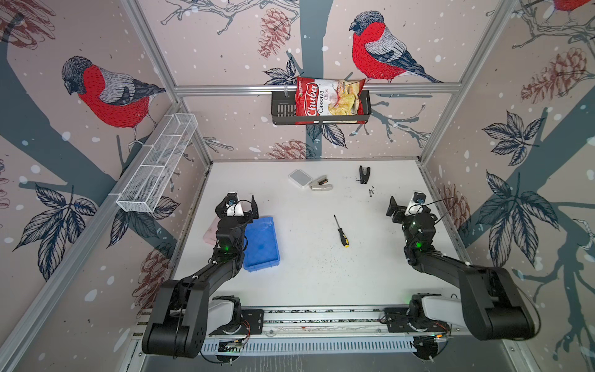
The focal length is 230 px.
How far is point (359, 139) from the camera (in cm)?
118.9
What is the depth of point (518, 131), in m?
0.697
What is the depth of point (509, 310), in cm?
43.1
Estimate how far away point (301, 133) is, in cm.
115.8
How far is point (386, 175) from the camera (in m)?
1.173
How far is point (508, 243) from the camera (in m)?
0.755
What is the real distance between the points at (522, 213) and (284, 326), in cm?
83.2
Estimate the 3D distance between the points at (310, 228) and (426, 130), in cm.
76.2
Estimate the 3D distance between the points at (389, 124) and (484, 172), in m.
0.448
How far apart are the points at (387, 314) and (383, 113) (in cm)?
83.7
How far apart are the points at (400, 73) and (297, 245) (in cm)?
82.3
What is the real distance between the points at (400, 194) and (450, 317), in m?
0.621
